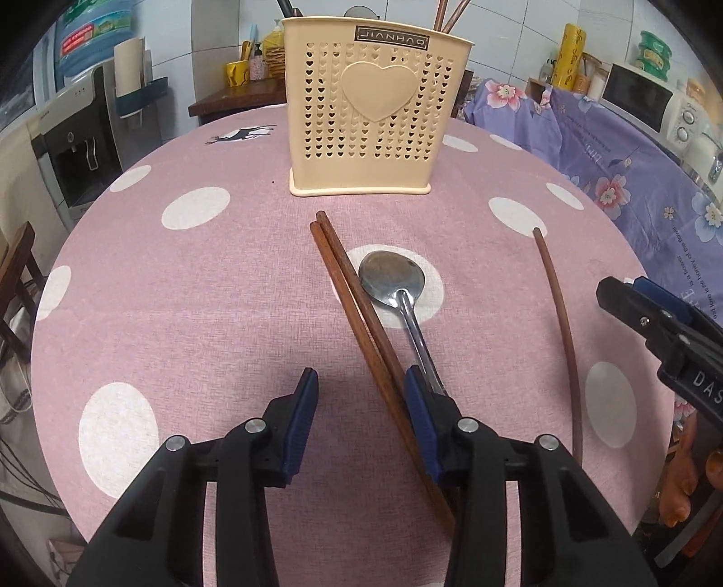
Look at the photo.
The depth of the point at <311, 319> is 6.0 in.
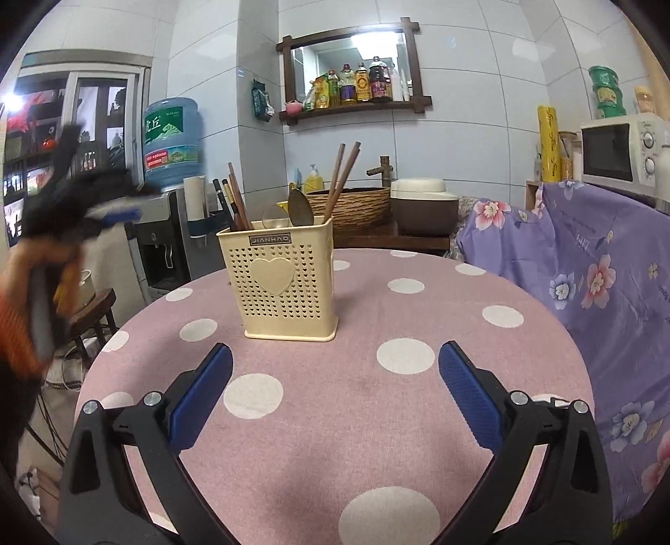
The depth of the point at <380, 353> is 11.9 in.
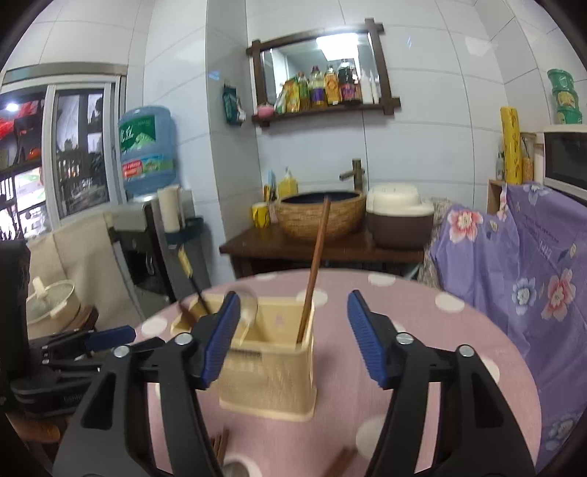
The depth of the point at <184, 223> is 32.0 in.
